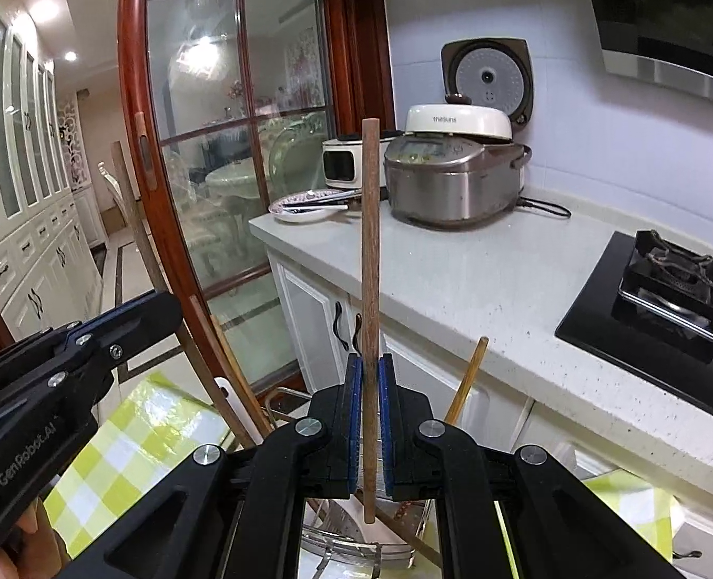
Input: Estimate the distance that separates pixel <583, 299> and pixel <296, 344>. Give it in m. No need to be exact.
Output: about 0.85 m
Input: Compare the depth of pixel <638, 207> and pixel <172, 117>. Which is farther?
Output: pixel <172, 117>
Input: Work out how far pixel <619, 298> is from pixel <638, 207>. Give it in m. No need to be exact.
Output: about 0.39 m
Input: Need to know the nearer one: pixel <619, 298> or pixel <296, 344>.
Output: pixel <619, 298>
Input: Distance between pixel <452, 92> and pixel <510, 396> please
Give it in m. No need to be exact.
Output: about 0.78 m
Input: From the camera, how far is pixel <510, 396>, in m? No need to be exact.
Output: about 0.38 m
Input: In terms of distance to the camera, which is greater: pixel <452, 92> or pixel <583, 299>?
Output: pixel <452, 92>
